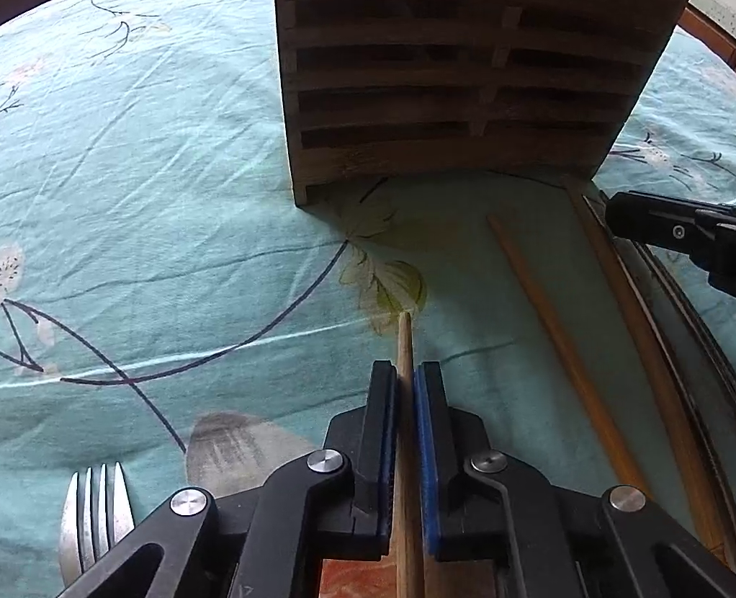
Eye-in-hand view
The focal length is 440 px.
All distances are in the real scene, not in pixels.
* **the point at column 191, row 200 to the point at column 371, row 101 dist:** 8.2 cm
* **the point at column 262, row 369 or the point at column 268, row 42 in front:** The point at column 262, row 369
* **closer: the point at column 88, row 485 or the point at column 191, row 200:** The point at column 88, row 485
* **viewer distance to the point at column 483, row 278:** 15.4 cm
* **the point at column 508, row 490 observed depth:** 6.9 cm
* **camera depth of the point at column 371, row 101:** 13.4 cm
